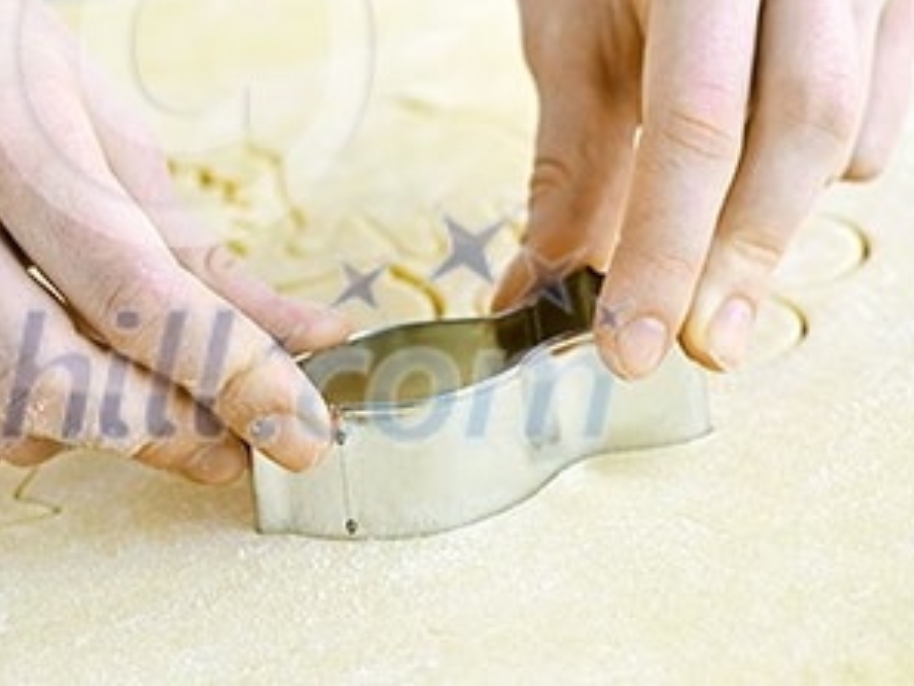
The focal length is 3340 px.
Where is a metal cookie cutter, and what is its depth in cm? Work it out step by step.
Pixel: (470, 418)
Edges: (254, 483), (683, 356)
Size in the image = √((683 − 254)² + (483 − 356)²) = 447 px
True size ≈ 8.1 cm
Depth = focal length × true size / size in the image = 3340 × 8.1 / 447 = 60.5 cm
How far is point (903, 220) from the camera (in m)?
0.680
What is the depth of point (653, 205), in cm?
59.9
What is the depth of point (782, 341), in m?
0.647
